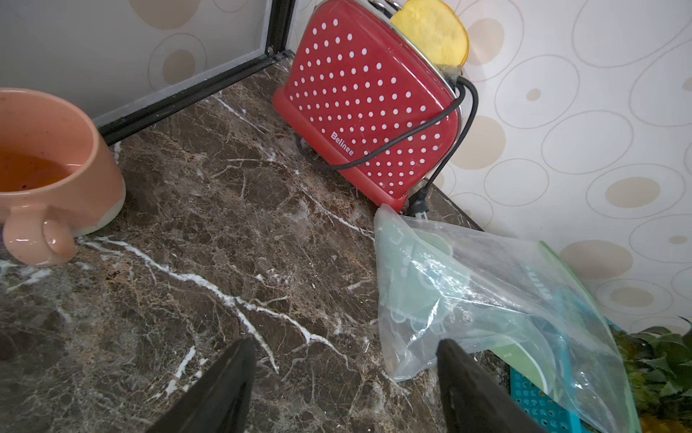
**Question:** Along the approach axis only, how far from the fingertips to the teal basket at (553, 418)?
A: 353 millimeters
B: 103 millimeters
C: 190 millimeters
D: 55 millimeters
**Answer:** B

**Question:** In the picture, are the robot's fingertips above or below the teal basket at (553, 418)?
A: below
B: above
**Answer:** B

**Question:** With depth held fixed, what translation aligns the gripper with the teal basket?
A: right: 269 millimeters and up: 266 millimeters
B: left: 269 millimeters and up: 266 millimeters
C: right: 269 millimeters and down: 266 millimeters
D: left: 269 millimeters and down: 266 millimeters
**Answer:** C

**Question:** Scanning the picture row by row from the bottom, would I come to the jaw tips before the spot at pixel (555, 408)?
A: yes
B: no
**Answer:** B

